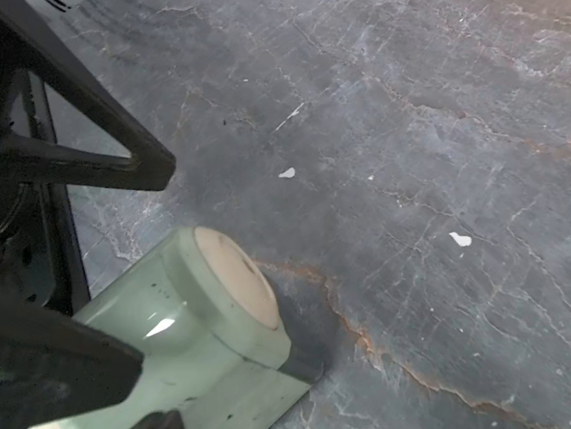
Is the point at (294,272) further away from the camera than the point at (514,314)? (yes/no)
Answer:
yes
Tell which is farther away: the point at (259,27) or the point at (463,80).
Answer:
Of the point at (259,27) and the point at (463,80), the one farther from the camera is the point at (259,27).
The point at (463,80) to the point at (514,314), how far? Roughly is fine.
Answer:
The Euclidean distance from the point at (463,80) to the point at (514,314) measures 14 cm.
Give me the depth of the point at (436,330). Roughly is fine.
Answer:
The camera's distance to the point at (436,330) comes out to 20 cm.
How long would a straight line from the point at (294,272) to the point at (169,291) be? Roughly is fine.
Answer:
The actual distance between the point at (294,272) and the point at (169,291) is close to 10 cm.
Estimate the distance between the camera and the point at (551,319). Roughly is fine.
Answer:
The point at (551,319) has a depth from the camera of 17 cm.
I need to know if the point at (169,291) is closer than 9 cm to the camera. (yes/no)
Answer:
no
